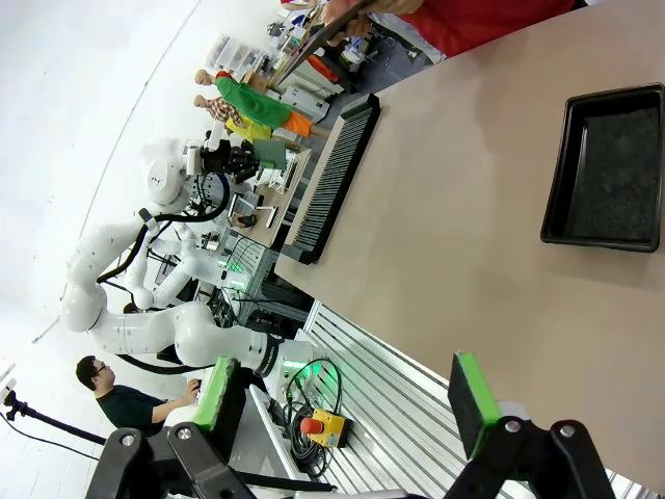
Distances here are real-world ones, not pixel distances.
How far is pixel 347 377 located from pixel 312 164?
4.741 ft

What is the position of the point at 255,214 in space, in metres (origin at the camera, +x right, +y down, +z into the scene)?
(-0.547, -0.293, 2.536)

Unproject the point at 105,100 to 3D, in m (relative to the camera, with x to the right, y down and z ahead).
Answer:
(-3.125, -2.140, 4.129)

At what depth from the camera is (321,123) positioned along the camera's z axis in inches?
195.49

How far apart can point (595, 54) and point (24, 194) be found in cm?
582.3

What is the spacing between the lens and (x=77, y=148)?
4.104m

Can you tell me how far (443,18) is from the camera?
25.82 inches

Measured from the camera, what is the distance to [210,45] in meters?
4.509

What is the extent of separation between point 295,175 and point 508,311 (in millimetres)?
1781

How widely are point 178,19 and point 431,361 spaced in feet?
18.513

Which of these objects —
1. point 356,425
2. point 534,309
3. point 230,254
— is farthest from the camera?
point 230,254

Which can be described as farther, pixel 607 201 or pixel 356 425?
pixel 356 425

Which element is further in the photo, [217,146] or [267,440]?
[267,440]

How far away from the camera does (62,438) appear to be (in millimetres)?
2414

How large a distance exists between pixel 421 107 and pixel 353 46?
3.412 meters

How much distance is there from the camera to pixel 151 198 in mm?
874

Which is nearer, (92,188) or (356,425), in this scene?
(356,425)

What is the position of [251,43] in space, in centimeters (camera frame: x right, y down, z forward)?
(-117.2, -304.3, 464.3)

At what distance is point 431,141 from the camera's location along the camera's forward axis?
26.60 inches

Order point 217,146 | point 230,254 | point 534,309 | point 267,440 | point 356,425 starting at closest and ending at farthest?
point 534,309, point 356,425, point 217,146, point 267,440, point 230,254

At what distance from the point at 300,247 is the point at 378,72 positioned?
3469mm

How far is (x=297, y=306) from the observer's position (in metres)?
2.240

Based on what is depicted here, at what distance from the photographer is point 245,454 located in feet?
3.611
